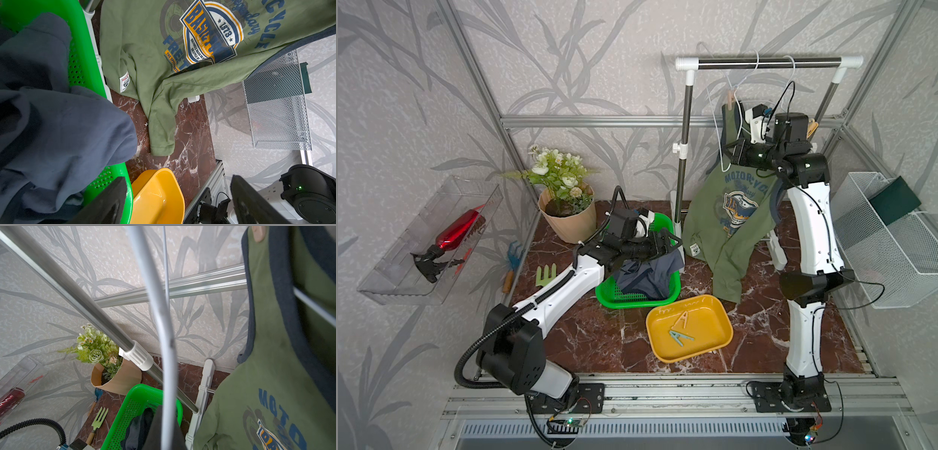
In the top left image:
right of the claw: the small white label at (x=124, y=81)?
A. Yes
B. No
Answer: B
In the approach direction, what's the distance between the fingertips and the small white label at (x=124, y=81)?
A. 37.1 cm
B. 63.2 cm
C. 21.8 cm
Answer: C
